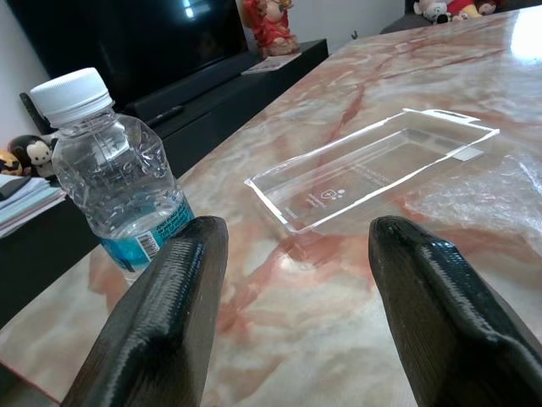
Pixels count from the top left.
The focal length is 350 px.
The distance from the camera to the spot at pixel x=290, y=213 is 0.26 m.
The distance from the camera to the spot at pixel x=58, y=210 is 0.83 m.
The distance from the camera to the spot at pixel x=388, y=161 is 0.29 m.
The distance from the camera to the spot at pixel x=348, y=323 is 0.17 m.
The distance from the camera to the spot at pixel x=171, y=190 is 0.19 m.
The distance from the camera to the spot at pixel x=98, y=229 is 0.17 m.
